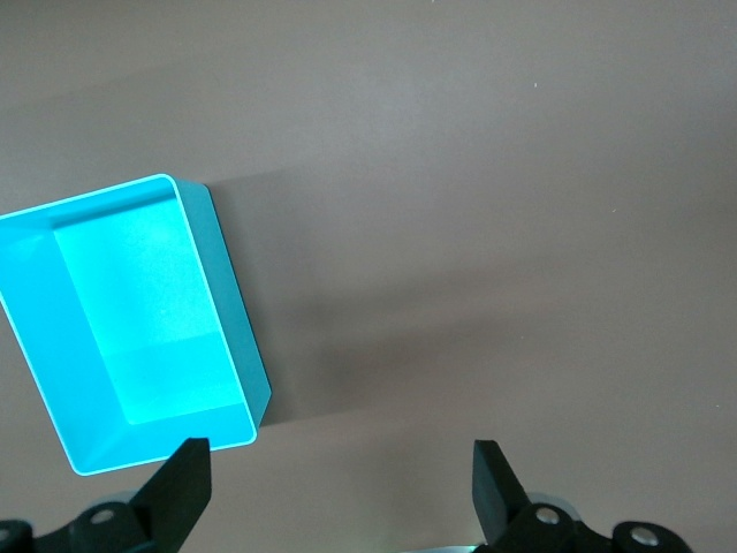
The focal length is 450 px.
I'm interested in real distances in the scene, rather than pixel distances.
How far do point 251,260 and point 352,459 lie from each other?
1.031 ft

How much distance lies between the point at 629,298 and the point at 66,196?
741 millimetres

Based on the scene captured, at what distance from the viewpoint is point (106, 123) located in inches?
21.92

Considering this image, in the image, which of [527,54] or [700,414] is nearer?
[527,54]

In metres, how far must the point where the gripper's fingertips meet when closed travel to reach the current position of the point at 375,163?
0.437

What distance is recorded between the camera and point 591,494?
628 mm

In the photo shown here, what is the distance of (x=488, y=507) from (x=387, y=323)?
0.462 meters

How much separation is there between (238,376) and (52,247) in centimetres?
31.5

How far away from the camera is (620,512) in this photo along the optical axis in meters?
0.631

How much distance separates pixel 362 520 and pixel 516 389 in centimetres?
30.1

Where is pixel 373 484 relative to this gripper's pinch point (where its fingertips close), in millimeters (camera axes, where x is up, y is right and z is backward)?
(-232, 13, -480)

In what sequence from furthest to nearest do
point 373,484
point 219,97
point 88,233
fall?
point 373,484 → point 88,233 → point 219,97

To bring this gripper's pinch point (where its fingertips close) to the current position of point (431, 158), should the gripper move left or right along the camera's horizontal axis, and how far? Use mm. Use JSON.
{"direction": "right", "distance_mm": 82}

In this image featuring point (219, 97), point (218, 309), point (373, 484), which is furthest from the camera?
point (373, 484)

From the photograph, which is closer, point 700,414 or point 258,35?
point 258,35

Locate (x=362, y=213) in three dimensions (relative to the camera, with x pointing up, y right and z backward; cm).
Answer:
(8.5, -1.2, -56.2)

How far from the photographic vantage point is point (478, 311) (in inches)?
22.86

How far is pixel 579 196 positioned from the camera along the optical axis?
0.542 meters

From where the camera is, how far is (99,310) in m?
0.611

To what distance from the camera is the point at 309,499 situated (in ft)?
2.152

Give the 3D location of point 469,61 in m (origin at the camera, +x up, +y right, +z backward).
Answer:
(0.256, 0.113, -0.517)

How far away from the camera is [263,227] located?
0.574 metres

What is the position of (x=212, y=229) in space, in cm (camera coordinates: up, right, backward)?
(6.4, -19.6, -54.8)

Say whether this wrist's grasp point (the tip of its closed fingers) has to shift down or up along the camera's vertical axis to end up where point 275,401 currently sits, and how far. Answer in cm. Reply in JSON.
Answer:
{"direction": "down", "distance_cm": 10.6}

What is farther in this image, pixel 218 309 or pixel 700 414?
pixel 700 414

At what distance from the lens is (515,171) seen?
54.0 centimetres

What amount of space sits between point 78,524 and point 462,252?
50.7cm
